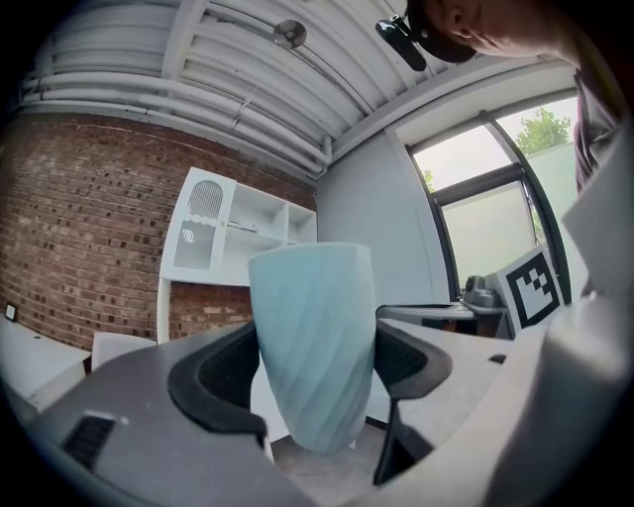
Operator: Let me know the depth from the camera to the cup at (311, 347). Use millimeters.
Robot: about 57 mm
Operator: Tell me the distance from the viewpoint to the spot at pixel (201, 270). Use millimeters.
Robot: about 630 mm
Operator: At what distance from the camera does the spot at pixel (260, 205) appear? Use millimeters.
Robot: about 1108 mm
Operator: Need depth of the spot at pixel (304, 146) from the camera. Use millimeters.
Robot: about 1232 mm
